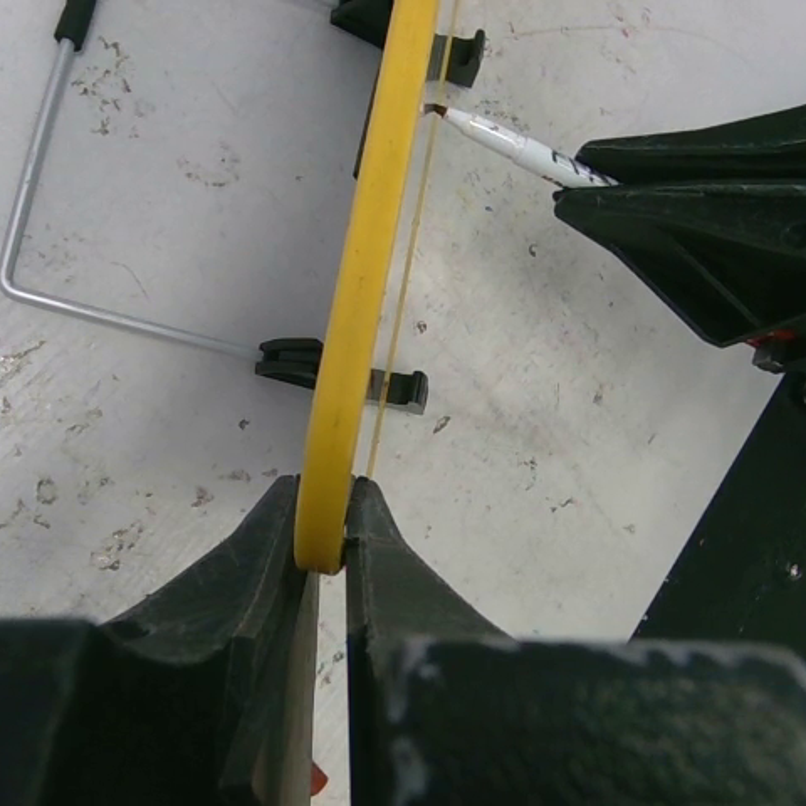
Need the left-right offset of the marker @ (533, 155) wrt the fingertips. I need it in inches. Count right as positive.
2.5
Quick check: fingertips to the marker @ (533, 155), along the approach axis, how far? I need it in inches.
5.7
